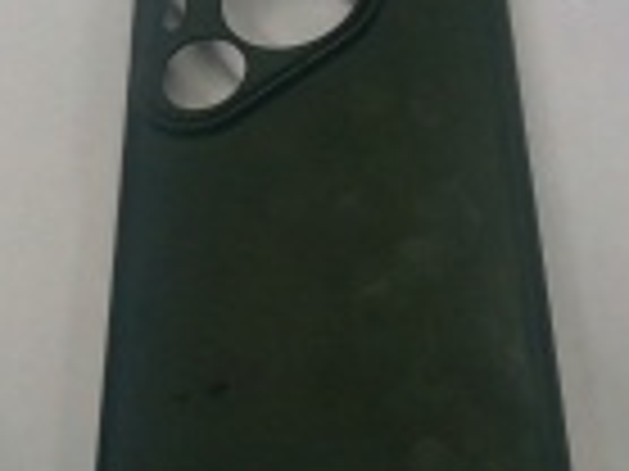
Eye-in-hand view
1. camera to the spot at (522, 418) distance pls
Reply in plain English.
Along the camera's viewing axis, the spot at (522, 418) is 6.1 inches out.
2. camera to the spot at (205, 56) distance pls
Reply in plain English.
Along the camera's viewing axis, the spot at (205, 56) is 7.8 inches out.
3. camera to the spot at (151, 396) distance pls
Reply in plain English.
Along the camera's viewing axis, the spot at (151, 396) is 6.6 inches out.
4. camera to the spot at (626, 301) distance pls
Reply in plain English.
Along the camera's viewing axis, the spot at (626, 301) is 6.8 inches out.
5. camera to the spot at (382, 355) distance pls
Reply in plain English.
Along the camera's viewing axis, the spot at (382, 355) is 6.4 inches out.
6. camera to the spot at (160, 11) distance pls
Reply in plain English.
Along the camera's viewing axis, the spot at (160, 11) is 8.0 inches out.
